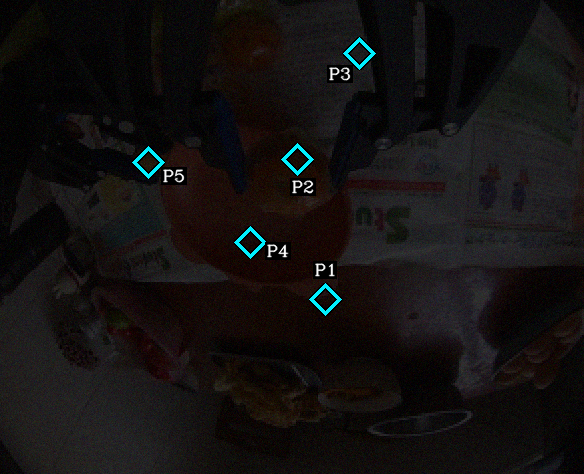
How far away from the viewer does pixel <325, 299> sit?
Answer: approx. 23.1 cm
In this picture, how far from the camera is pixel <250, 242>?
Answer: approx. 20.6 cm
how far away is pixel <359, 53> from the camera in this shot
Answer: approx. 10.9 cm
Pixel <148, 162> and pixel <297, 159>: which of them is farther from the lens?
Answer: pixel <148, 162>
